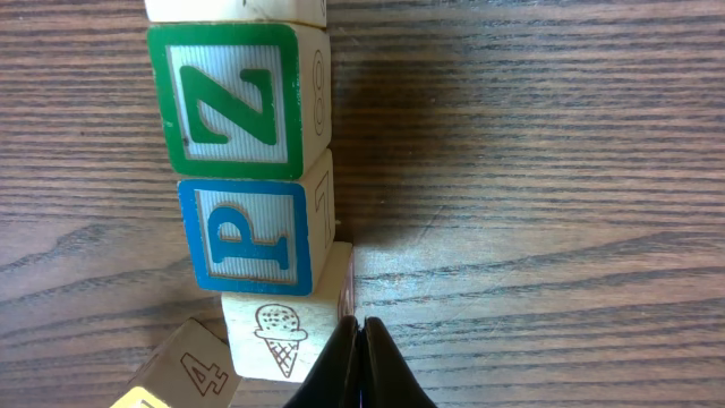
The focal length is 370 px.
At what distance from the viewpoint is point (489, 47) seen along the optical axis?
0.091 m

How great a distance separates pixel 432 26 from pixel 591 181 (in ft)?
0.199

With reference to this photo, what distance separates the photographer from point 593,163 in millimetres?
99

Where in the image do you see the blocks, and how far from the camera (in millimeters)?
(232, 137), 76 millimeters

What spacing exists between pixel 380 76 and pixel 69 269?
0.434ft

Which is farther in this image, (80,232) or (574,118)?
(80,232)

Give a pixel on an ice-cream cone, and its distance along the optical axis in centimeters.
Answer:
(283, 329), 9.8 centimeters

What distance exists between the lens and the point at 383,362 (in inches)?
2.68

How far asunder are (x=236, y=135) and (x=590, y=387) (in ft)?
0.469

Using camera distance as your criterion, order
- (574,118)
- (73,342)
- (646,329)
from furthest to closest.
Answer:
(73,342), (646,329), (574,118)

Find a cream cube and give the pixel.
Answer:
[232,10]

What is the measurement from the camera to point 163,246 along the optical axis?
12.6 cm

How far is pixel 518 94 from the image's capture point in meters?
0.094

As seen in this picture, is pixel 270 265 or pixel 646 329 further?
pixel 646 329

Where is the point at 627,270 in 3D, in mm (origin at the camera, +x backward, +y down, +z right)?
(-110, 20, 81)

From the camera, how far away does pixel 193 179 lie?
8.1cm

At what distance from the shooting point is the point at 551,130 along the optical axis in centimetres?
9.7

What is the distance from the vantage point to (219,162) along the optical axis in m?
0.078

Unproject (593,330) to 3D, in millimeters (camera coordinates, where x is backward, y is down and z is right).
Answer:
(-119, 42, 77)

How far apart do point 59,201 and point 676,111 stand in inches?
7.30
